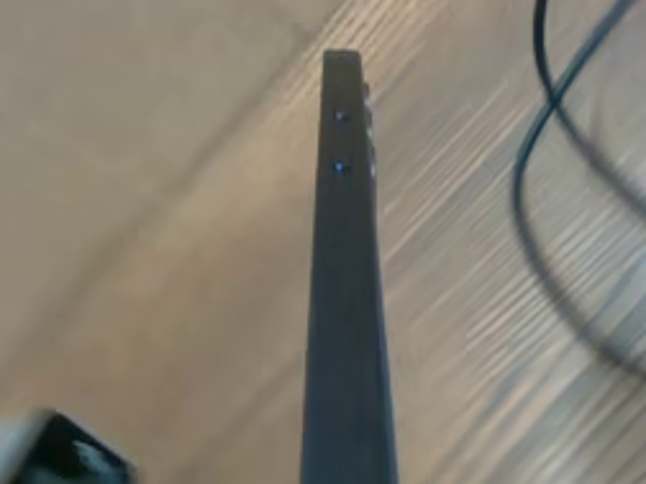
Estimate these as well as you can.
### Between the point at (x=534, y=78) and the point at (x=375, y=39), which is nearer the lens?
I'd say the point at (x=534, y=78).

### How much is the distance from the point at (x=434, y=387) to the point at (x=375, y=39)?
Best guess: 0.215 m.

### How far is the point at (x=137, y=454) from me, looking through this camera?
It's about 0.498 m away.

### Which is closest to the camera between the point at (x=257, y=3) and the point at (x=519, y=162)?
The nearer one is the point at (x=519, y=162).

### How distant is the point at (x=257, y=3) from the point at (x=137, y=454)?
Best guess: 0.276 m.

